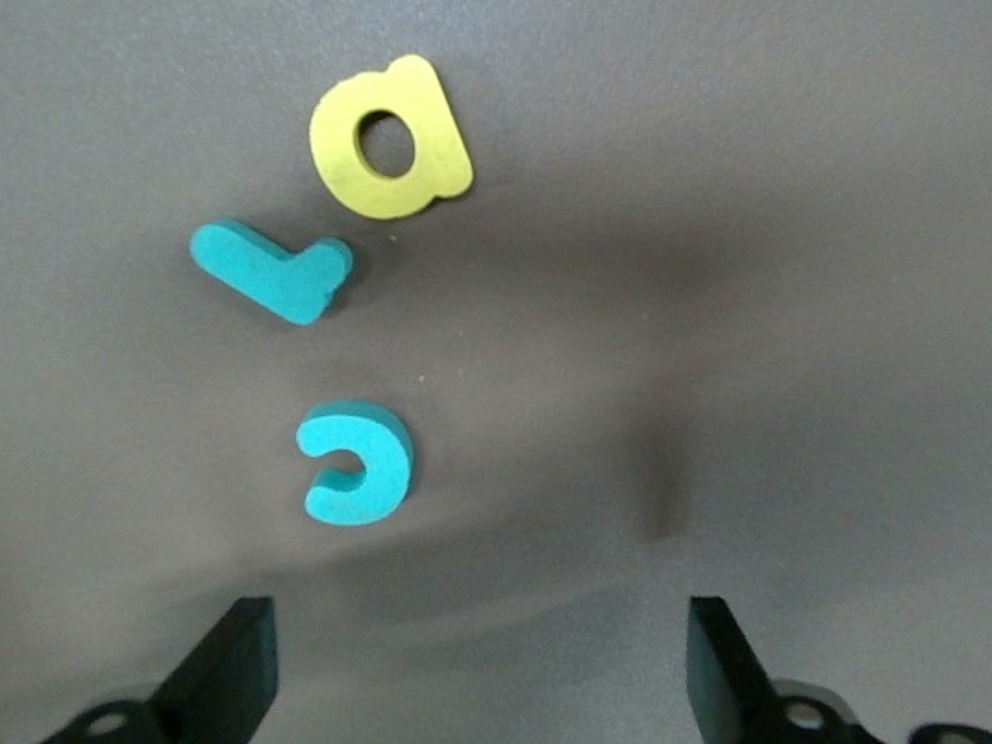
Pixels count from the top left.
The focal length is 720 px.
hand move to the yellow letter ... Left by 1.0 cm / up by 10.8 cm / back by 3.4 cm.
